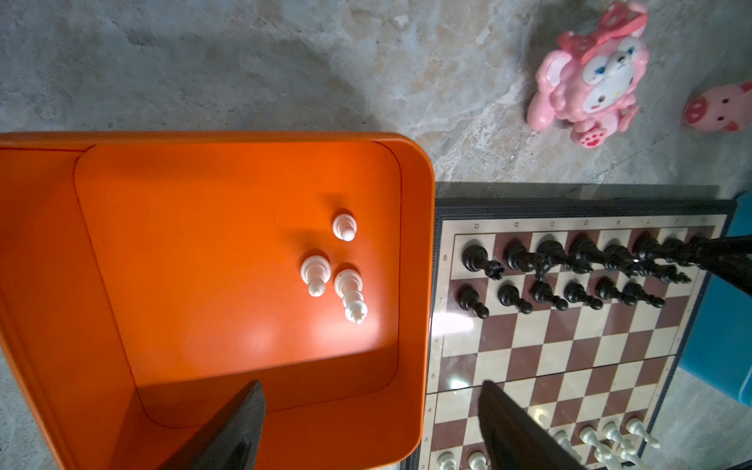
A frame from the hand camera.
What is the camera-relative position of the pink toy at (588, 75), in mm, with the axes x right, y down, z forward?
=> 123, -87, 148
